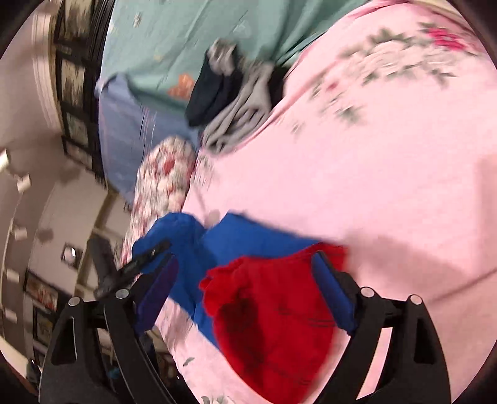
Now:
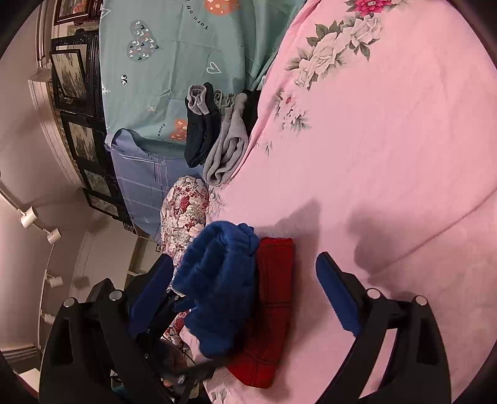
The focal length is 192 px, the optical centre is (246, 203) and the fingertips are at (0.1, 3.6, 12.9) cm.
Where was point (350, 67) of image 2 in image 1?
[421, 84]
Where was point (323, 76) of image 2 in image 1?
[386, 79]
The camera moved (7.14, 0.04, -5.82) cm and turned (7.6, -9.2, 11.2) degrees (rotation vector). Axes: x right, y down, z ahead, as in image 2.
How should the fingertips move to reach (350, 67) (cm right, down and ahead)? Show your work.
Match in image 1: (421, 84)
Lens distortion: too large to triangulate
Depth by eye ~ 16.6 cm
Right of the camera ~ 12.9 cm
Down from the camera ~ -16.8 cm
Offset = (right, down, depth) - fingertips = (12.9, -16.8, 16.6) - (0.1, 3.6, 12.9) = (12.8, -20.4, 3.7) cm
Would the fingertips close on that exact spot? no
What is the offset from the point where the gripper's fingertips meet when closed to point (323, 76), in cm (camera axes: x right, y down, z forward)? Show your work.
Match in image 1: (386, 79)
Lens distortion: too large to triangulate
Depth by eye ~ 22.0 cm
Right of the camera ~ 11.4 cm
Down from the camera ~ -18.7 cm
Offset = (right, down, depth) - fingertips = (11.4, -18.7, 22.0) - (0.1, 3.6, 12.9) = (11.3, -22.3, 9.1) cm
Would the fingertips close on that exact spot? no
